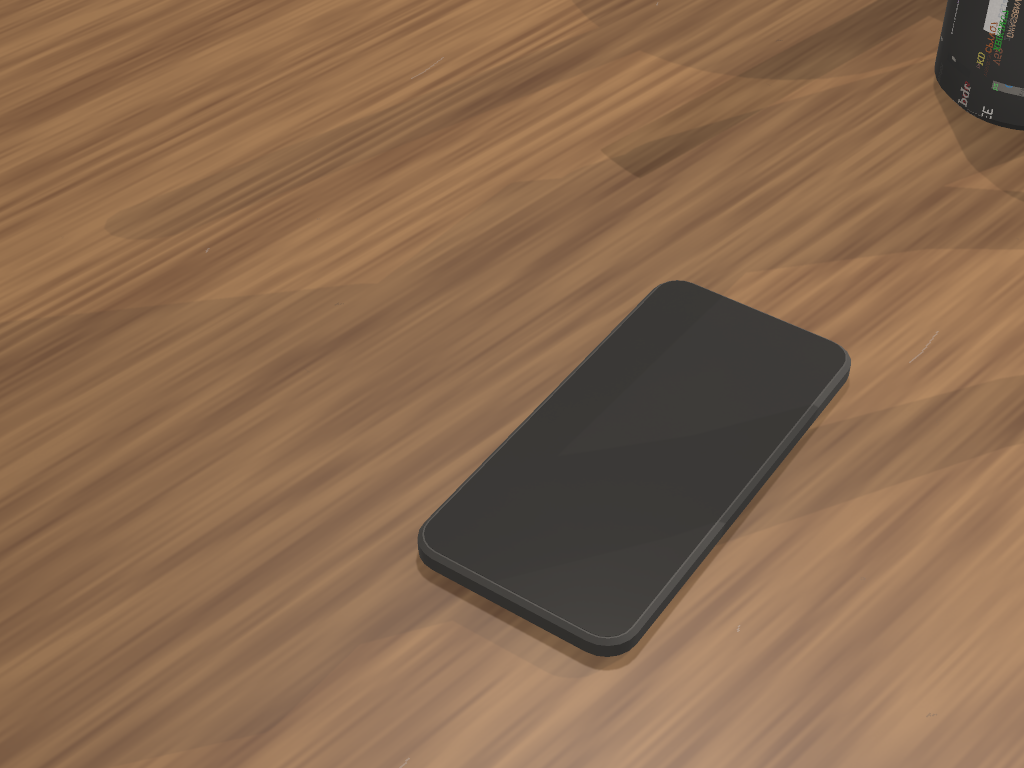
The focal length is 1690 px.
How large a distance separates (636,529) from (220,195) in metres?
0.233

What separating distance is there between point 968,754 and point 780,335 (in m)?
0.168

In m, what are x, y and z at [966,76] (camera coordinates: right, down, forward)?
(0.181, -0.123, 0.677)

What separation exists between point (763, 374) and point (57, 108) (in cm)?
31.8

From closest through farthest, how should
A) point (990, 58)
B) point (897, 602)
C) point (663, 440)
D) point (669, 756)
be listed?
point (669, 756), point (897, 602), point (663, 440), point (990, 58)

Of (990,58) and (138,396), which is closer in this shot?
(138,396)

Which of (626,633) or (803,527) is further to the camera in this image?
(803,527)

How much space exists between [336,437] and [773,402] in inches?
5.63

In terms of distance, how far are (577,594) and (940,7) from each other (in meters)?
0.387

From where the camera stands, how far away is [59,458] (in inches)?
21.42

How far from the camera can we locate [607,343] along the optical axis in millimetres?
574

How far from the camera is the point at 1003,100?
67.0cm

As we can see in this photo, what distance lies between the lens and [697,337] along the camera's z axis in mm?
576

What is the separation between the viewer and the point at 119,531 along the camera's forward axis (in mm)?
521

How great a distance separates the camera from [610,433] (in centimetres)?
54.2

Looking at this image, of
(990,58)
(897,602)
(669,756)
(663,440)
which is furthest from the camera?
(990,58)

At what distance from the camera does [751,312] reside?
1.923ft

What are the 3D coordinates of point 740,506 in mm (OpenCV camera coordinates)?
(70, 38, 522)

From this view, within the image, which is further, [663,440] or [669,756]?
[663,440]

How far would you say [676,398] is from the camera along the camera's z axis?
55.4cm

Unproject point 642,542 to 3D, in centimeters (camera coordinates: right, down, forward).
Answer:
(3.9, 4.7, 50.8)

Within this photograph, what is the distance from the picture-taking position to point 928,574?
51.0 cm

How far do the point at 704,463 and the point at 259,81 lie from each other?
0.284m
